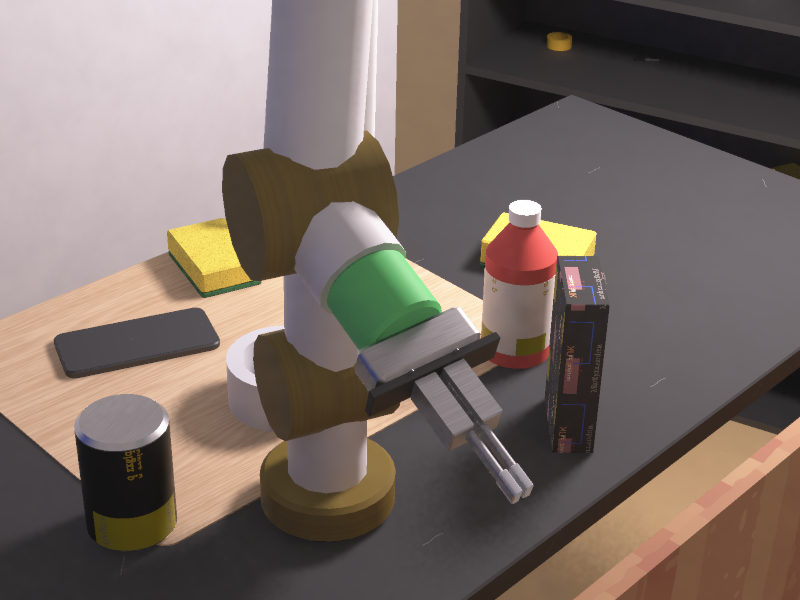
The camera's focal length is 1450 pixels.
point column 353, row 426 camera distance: 1.2 metres
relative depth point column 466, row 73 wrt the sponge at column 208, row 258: 1.2 metres
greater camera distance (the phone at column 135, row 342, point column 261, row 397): the phone at column 135, row 342
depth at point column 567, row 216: 1.7 metres
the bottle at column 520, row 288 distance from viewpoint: 1.4 metres
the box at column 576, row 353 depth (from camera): 1.2 metres
